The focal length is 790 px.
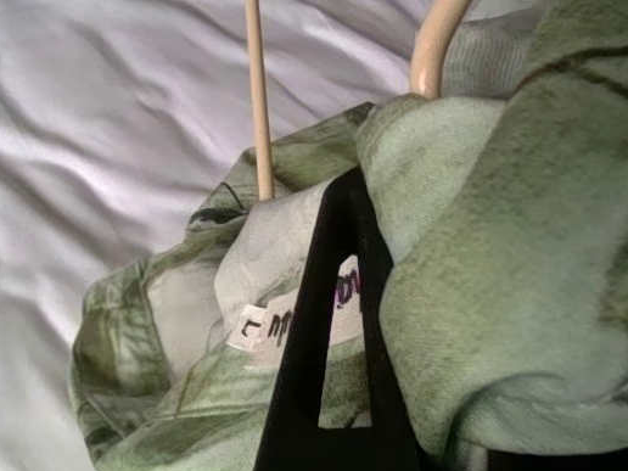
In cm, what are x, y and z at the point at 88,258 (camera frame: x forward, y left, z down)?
(41.0, 11.6, 1.2)

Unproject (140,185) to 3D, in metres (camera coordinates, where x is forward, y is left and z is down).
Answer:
(0.437, 0.095, -0.028)

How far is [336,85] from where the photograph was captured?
0.491 metres

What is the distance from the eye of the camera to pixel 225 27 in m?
0.493

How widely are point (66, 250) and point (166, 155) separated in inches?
3.10

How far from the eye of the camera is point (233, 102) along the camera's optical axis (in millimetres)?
470

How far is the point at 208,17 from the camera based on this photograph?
49.5cm

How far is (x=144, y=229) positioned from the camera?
1.394 feet

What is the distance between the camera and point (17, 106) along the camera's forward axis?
0.439m

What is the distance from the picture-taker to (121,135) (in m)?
0.447

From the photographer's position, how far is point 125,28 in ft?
1.562

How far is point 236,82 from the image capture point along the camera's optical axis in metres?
0.477

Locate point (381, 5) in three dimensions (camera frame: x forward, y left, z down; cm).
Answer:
(54.1, -4.6, -15.9)
